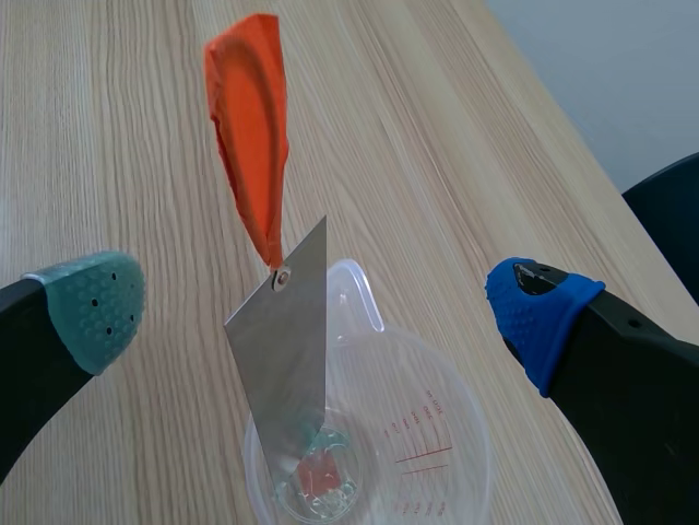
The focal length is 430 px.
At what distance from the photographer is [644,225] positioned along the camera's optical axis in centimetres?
52.6

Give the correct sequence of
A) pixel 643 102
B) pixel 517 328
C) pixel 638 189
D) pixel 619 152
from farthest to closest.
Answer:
pixel 619 152, pixel 643 102, pixel 638 189, pixel 517 328

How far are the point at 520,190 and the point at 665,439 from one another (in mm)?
349

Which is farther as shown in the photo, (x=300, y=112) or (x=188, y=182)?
(x=300, y=112)

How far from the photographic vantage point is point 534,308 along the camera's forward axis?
98 millimetres

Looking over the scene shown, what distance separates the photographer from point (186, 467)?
0.202 m

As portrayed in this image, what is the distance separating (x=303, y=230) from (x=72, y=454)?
0.571 feet

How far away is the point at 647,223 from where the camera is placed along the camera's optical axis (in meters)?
0.524

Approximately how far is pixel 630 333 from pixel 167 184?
0.883 ft

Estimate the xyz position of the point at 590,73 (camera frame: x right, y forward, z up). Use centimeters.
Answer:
(43.9, 79.3, 35.0)

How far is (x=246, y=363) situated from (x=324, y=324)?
4.9cm

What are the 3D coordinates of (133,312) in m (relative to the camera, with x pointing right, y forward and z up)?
(-0.053, 0.101, -0.012)

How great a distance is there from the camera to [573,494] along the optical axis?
260mm

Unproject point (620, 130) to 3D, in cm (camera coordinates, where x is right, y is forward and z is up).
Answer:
(50.8, 81.1, 24.9)

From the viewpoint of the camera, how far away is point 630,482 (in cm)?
7.9

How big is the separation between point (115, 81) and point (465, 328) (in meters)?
0.302

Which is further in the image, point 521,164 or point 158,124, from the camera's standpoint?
point 521,164

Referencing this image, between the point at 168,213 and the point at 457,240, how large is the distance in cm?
20.8

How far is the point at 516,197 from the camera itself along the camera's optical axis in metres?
0.385

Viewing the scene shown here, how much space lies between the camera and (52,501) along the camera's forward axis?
7.10 inches

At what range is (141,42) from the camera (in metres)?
0.327

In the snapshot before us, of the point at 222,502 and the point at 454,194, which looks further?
the point at 454,194

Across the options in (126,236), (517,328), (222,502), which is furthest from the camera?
(126,236)
